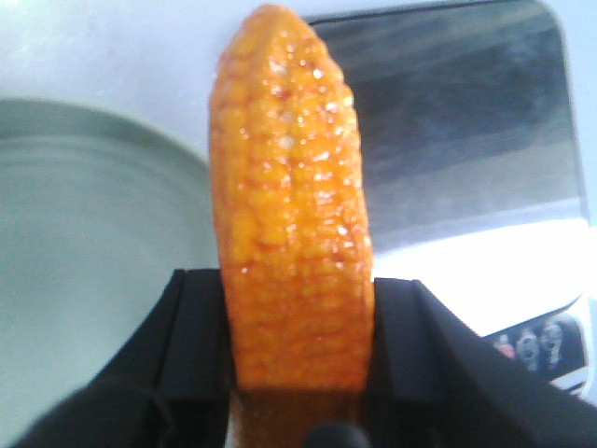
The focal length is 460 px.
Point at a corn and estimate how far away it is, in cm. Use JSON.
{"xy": [291, 214], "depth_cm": 8.7}
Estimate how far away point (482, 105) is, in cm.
19.5
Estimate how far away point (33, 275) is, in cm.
17.3
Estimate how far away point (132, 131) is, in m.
0.166
